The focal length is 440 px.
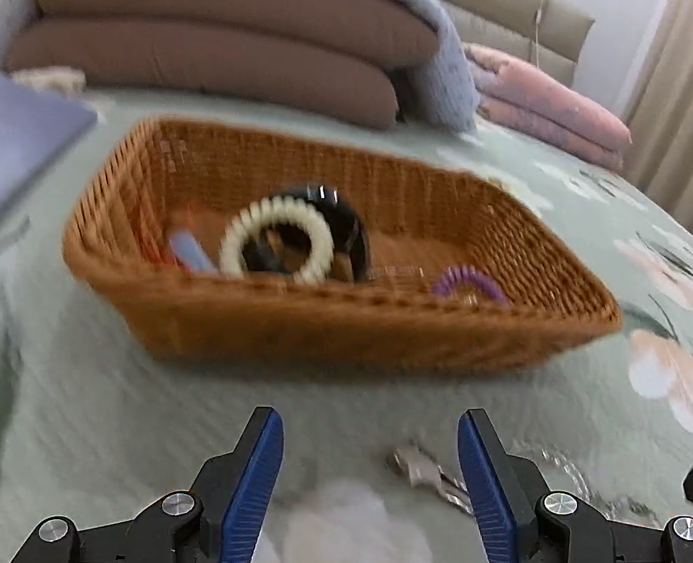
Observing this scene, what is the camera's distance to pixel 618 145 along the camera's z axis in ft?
4.261

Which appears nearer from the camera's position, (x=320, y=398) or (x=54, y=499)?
(x=54, y=499)

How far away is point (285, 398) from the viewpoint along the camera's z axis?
0.635ft

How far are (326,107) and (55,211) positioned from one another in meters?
0.451

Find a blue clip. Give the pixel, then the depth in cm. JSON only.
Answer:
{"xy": [189, 250], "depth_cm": 21.1}

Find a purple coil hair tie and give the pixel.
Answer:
[468,285]

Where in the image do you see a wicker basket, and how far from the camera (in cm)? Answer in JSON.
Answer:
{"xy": [267, 313], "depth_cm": 14.8}

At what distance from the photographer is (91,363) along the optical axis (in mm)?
174

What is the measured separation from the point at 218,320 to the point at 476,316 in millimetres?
102

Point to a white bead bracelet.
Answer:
(275, 248)

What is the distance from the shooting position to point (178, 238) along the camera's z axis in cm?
21.5

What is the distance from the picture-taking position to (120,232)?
0.180 meters

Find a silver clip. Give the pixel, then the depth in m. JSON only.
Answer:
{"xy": [427, 472], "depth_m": 0.168}

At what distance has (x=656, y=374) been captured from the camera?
0.303 metres

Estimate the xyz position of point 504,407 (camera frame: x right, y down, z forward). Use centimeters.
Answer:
(8.7, 6.9, 22.6)

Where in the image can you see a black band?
(343, 229)

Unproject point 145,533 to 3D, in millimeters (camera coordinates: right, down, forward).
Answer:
(-37, 45, 65)

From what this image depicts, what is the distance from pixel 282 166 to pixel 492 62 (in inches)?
47.46

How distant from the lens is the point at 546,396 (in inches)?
9.65

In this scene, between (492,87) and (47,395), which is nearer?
(47,395)

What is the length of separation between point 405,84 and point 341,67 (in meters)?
0.184

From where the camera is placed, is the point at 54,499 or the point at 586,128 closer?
the point at 54,499

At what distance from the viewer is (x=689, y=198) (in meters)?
1.511
